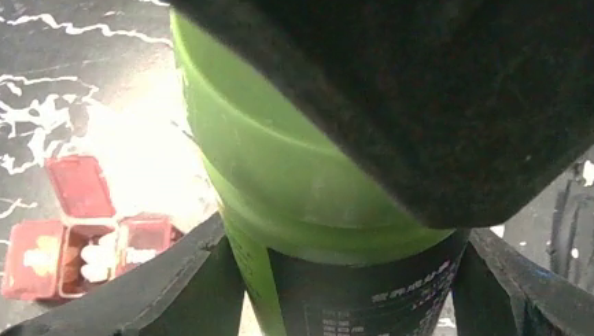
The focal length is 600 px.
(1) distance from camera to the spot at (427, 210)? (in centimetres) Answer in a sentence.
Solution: That's 6.2 cm.
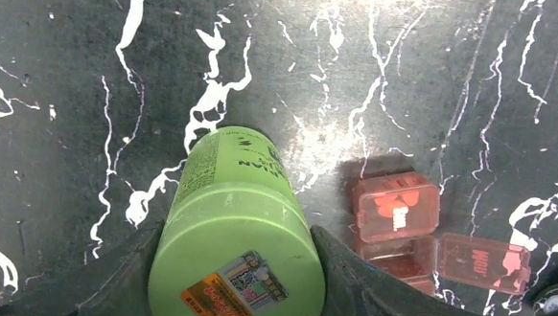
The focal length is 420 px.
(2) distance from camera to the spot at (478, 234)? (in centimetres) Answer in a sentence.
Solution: That's 24.5 cm.
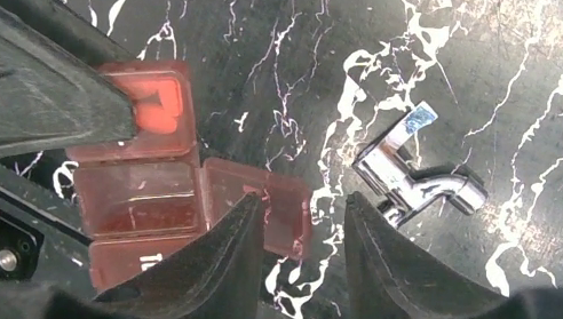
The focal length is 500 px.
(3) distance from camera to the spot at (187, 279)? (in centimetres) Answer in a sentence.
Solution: That's 8.4 cm.
